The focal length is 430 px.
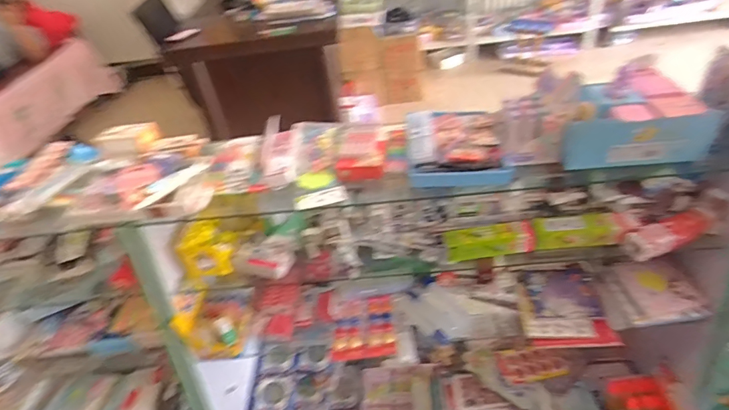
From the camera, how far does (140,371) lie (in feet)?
3.986

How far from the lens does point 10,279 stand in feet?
3.918

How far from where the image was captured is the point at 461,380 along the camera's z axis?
1324 mm

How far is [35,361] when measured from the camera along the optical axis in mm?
1111

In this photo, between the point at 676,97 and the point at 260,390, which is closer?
the point at 676,97

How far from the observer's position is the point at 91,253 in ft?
3.572

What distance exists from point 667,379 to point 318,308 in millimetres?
950

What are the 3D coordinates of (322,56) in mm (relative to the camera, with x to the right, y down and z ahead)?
(-236, -846, 2483)

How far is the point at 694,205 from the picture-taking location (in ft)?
2.946

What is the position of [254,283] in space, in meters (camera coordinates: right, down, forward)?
(-0.270, 0.195, 1.078)

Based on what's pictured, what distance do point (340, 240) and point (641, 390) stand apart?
95.5 cm

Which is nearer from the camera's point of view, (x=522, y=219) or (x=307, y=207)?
(x=307, y=207)

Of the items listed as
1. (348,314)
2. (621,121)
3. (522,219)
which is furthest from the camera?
(348,314)

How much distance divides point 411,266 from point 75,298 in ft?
2.932

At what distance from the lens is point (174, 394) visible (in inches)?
47.52

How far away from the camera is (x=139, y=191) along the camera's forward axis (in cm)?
85.3

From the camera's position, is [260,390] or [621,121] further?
[260,390]

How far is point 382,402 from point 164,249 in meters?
0.748

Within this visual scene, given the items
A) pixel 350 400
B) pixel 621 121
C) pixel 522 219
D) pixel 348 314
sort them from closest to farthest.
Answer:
pixel 621 121
pixel 522 219
pixel 348 314
pixel 350 400

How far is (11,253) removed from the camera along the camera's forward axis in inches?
43.21

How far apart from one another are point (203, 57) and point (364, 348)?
2.097 m

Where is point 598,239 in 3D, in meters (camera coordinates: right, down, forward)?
(0.503, 0.075, 0.909)

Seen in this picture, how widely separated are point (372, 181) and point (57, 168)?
2.385ft
